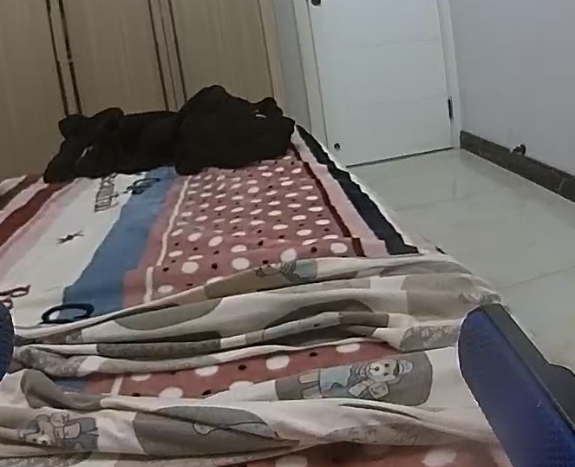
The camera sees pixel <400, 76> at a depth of 283.6 centimeters.
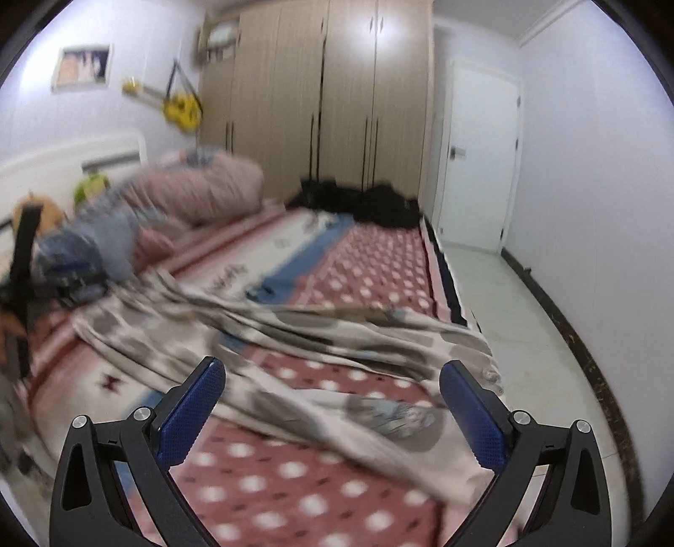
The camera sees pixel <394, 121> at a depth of 165.4 centimeters.
